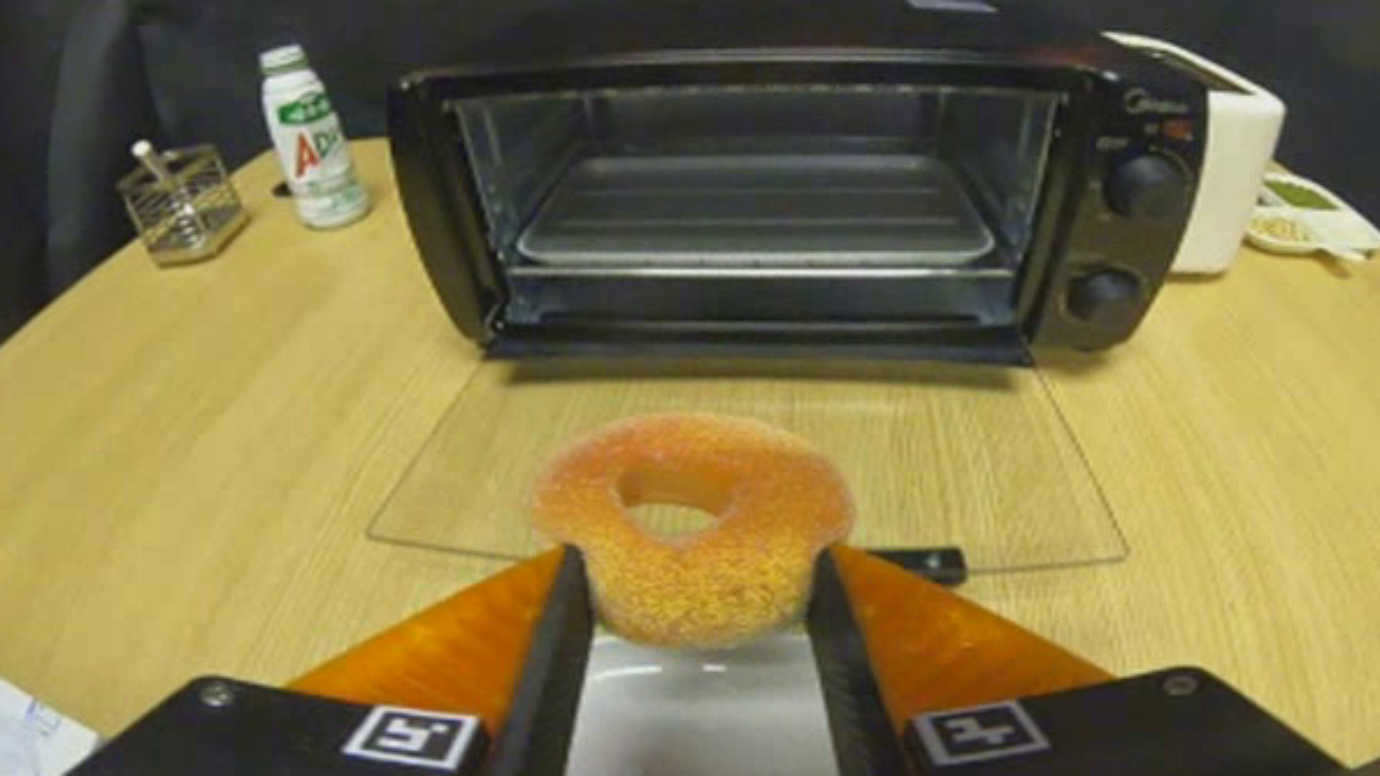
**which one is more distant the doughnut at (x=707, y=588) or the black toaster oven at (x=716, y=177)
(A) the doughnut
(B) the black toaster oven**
(B) the black toaster oven

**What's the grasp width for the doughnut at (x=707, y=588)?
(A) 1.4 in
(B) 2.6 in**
(B) 2.6 in

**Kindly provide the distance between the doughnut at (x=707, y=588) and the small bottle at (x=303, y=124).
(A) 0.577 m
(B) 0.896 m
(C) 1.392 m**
(A) 0.577 m

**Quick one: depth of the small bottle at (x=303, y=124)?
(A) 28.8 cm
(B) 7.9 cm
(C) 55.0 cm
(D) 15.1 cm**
(C) 55.0 cm

